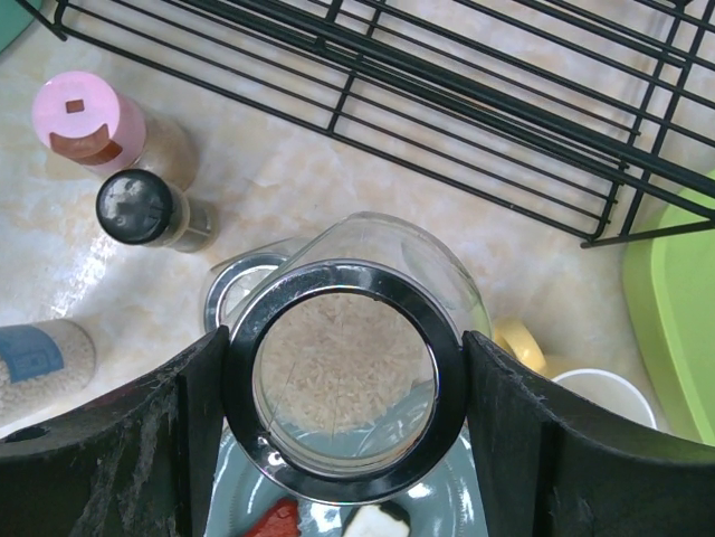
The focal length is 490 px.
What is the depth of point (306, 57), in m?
0.36
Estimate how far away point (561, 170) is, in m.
0.37
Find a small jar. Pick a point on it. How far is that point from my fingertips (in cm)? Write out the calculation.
Where the fingertips would meet: at (348, 338), depth ≈ 14.9 cm
Small jar: at (149, 215), depth ≈ 25.4 cm
Forward = object depth − fingertip depth = 25.4 − 14.9 = 10.5 cm
Right of the fingertips ≈ -10.8 cm
Down from the fingertips ≈ -5.0 cm
Distance = √(forward² + right² + down²) = √(10.5² + (-10.8)² + (-5.0)²) = 15.9 cm
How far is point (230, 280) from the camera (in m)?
0.26
